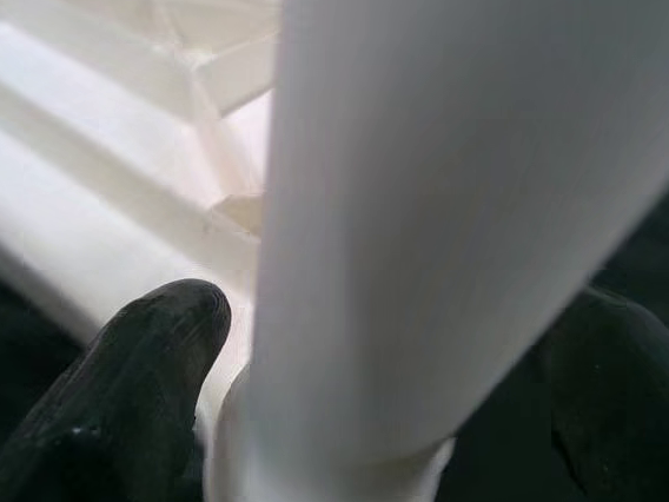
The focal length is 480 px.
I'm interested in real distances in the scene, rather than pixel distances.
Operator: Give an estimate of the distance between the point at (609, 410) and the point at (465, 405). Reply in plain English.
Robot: The segment joining the point at (609, 410) and the point at (465, 405) has a length of 2.0 centimeters.
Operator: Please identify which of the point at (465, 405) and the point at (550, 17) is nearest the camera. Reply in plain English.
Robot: For the point at (465, 405) versus the point at (550, 17), closer to the camera is the point at (550, 17).
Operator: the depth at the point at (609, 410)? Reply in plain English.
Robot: The distance from the camera to the point at (609, 410) is 6.8 centimeters.
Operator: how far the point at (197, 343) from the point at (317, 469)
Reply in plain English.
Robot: Going straight from the point at (197, 343) to the point at (317, 469) covers 2.7 centimeters.
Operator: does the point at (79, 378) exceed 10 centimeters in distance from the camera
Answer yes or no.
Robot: no
